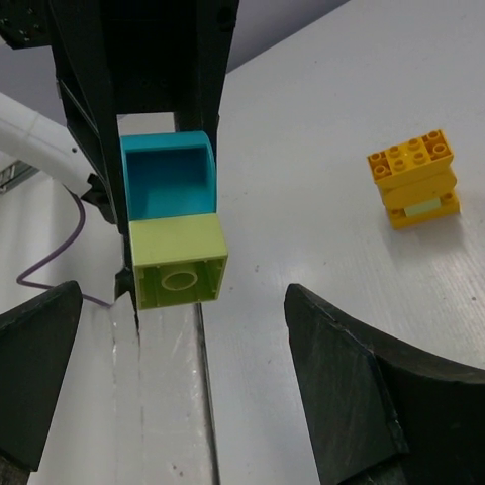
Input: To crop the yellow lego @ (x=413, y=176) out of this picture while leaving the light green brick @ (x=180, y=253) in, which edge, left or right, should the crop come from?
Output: right
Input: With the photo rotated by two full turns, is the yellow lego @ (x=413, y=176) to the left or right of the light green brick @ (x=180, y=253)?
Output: right
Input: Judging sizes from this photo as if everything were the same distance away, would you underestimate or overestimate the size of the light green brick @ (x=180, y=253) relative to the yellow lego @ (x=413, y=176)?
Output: overestimate
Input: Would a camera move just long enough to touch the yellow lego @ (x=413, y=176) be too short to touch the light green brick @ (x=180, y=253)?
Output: no
